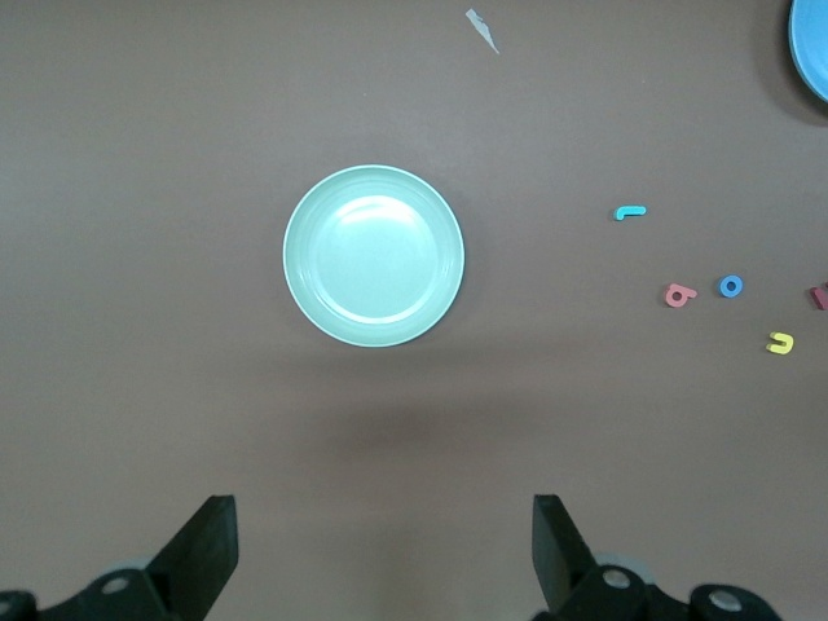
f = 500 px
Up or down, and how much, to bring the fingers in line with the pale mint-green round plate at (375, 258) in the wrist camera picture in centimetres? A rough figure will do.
A correction of 9 centimeters up.
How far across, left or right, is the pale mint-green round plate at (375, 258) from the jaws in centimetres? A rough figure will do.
From here, 4 centimeters to the left.
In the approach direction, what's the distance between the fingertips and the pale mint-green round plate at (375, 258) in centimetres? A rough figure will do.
About 41 centimeters.
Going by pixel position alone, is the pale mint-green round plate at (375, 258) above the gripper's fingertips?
Yes.
